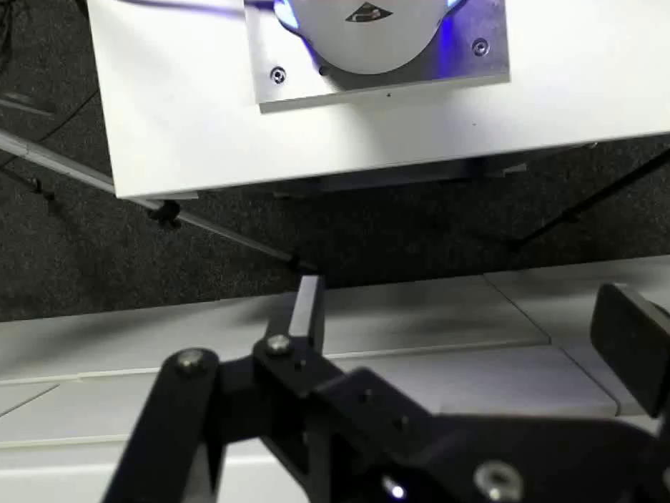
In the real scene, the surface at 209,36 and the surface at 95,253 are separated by 1074 millimetres, point to point.
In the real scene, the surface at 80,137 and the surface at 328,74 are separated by 1151 millimetres, point to point.
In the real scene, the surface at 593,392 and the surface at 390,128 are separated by 293 millimetres, point to point.
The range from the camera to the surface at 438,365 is 542 millimetres.
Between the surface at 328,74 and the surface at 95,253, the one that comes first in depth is the surface at 328,74.
